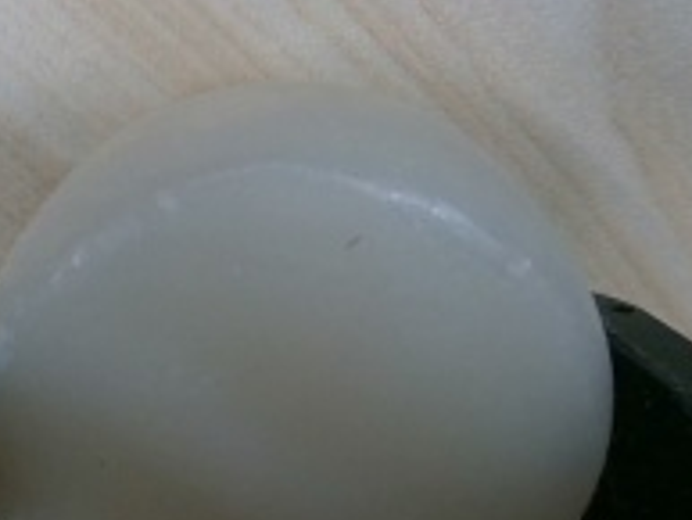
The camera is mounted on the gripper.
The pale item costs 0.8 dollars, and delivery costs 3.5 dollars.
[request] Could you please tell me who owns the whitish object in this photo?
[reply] I'm sorry, but I can't tell who owns it from the photo.
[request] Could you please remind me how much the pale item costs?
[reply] 0.8 dollars.
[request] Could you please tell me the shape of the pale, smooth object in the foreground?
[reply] It has a rounded shape with a curved edge.
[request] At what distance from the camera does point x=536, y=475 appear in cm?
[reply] 8.0
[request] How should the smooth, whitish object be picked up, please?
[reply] Gently, with a steady grip.
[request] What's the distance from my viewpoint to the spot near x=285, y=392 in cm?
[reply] 7.2
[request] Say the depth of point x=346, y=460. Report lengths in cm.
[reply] 7.5
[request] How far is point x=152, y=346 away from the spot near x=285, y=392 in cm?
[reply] 1.3
